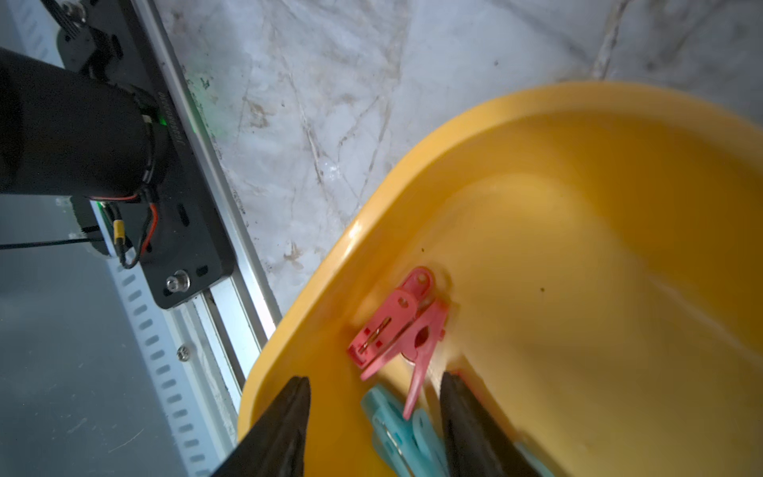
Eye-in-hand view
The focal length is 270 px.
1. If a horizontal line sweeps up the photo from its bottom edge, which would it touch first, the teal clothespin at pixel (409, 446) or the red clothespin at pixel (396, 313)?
the teal clothespin
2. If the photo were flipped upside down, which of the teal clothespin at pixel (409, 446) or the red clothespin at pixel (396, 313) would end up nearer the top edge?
the teal clothespin
